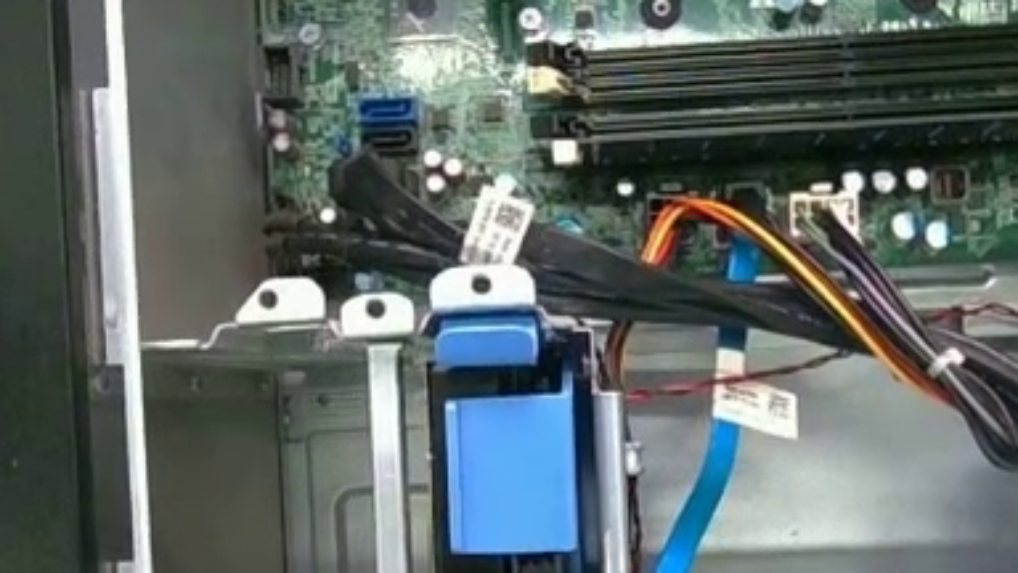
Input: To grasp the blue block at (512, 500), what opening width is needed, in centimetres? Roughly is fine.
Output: 2 cm
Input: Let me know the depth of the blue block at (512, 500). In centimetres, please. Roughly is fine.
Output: 18 cm
